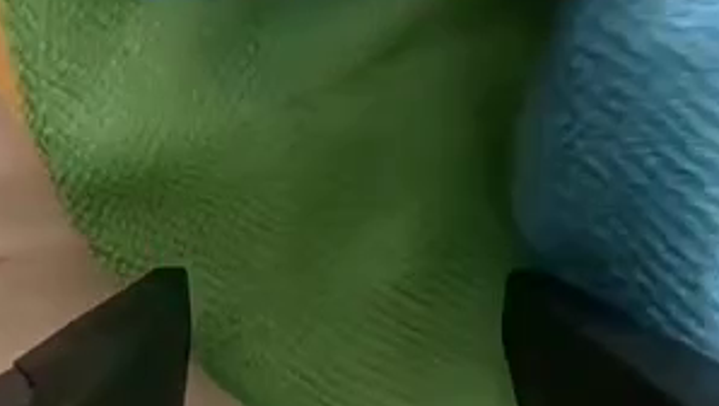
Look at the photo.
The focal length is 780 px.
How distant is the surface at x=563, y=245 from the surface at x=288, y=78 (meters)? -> Approximately 0.040 metres
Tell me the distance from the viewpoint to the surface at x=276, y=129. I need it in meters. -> Approximately 0.104 metres
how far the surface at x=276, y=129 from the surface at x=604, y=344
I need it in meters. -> Approximately 0.048 metres
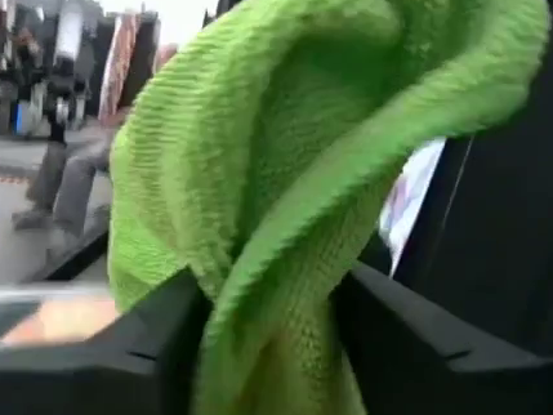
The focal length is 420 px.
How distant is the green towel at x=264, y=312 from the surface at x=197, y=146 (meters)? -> Approximately 0.035 metres
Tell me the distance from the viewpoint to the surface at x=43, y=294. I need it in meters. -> Approximately 0.268 metres
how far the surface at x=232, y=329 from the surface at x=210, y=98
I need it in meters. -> Approximately 0.044 metres
